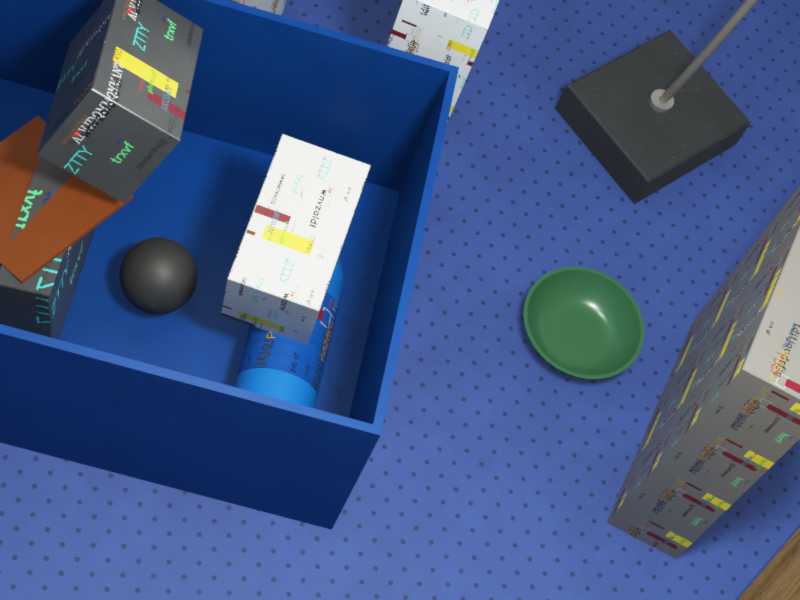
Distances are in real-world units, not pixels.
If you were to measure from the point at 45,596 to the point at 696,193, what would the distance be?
633 mm

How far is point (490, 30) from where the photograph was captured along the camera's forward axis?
1.524 meters

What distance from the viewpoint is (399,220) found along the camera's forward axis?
1.351 meters

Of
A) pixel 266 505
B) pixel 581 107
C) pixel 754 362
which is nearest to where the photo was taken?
pixel 754 362

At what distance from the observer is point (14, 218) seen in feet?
4.052

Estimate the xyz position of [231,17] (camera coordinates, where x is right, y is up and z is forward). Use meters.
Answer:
(-0.120, 0.202, 1.273)

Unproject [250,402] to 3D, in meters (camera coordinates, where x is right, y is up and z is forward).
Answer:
(-0.095, -0.065, 1.127)

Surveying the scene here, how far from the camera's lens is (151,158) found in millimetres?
1200

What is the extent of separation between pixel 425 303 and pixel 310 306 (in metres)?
0.197

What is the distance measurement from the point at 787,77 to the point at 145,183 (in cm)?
58.2

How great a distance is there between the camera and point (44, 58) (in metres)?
1.358

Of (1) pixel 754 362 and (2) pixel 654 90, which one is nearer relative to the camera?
(1) pixel 754 362

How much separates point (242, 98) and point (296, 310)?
8.54 inches

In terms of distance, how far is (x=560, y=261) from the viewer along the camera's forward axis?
1.429 metres

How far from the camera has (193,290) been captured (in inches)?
51.43

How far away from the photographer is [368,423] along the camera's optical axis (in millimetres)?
1135

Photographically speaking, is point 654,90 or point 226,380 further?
point 654,90

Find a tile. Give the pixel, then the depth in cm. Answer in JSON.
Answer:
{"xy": [53, 218], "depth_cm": 123.6}
